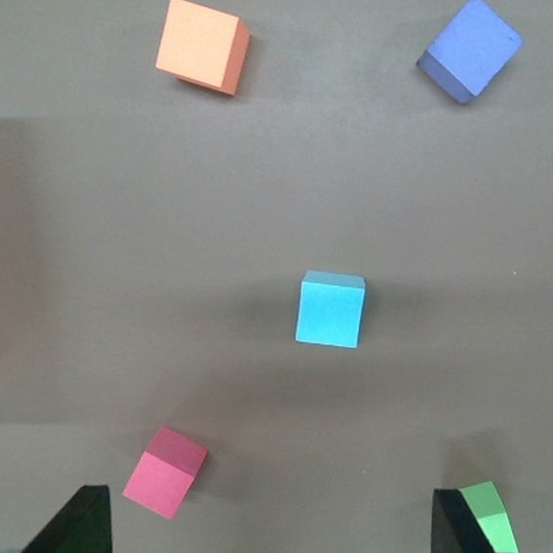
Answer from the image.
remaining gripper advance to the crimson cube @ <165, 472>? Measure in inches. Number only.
15.0

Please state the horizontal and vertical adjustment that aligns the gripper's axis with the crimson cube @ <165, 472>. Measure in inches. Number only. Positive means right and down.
-5.4, 6.1

